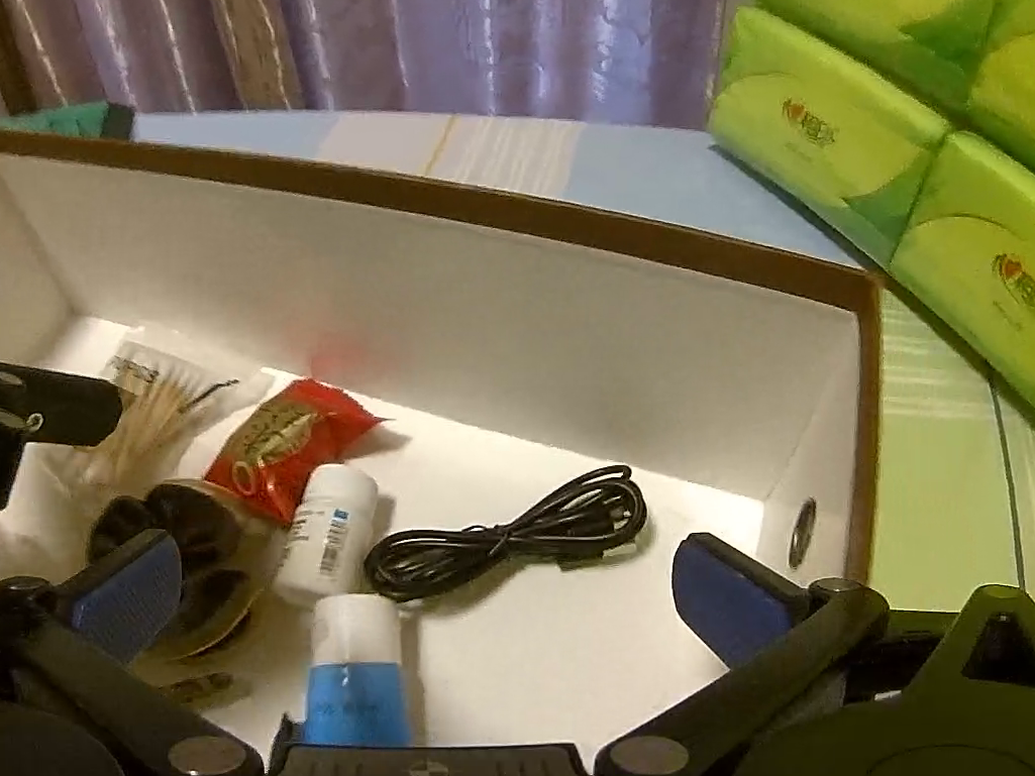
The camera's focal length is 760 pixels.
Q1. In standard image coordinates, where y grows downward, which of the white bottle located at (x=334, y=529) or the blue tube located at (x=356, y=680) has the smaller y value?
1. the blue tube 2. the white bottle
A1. 2. the white bottle

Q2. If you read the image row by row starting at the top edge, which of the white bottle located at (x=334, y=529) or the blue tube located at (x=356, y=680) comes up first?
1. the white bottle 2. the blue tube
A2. 1. the white bottle

